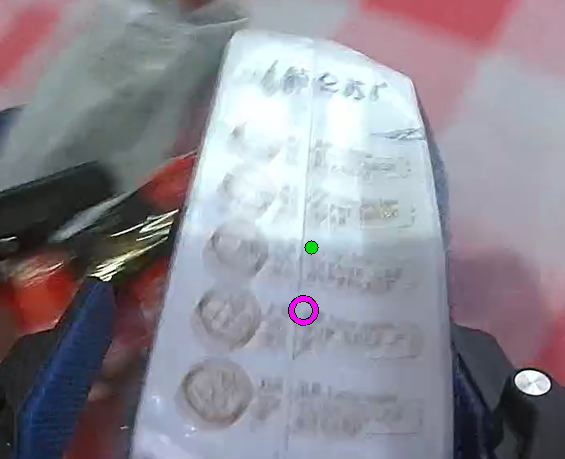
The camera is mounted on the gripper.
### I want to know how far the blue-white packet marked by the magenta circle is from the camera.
3.4 in

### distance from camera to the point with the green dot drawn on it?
3.7 in

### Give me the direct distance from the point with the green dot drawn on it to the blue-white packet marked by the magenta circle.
0.5 in

